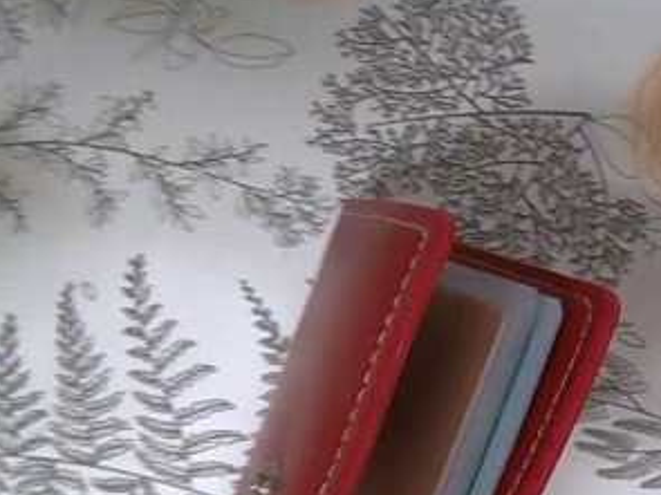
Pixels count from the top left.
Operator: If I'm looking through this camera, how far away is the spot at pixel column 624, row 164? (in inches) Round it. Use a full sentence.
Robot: Looking through the camera, the spot at pixel column 624, row 164 is about 7 inches away.
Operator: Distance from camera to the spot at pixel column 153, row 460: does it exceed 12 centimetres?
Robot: yes
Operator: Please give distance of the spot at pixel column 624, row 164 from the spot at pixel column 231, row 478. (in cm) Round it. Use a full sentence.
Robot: The distance of the spot at pixel column 624, row 164 from the spot at pixel column 231, row 478 is about 11 centimetres.
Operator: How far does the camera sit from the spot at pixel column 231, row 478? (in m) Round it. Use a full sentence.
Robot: The camera is separated from the spot at pixel column 231, row 478 by 0.20 metres.
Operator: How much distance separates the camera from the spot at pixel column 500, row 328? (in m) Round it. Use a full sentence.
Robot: The range from the camera to the spot at pixel column 500, row 328 is 0.12 metres.
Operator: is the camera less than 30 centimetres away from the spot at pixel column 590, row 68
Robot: yes
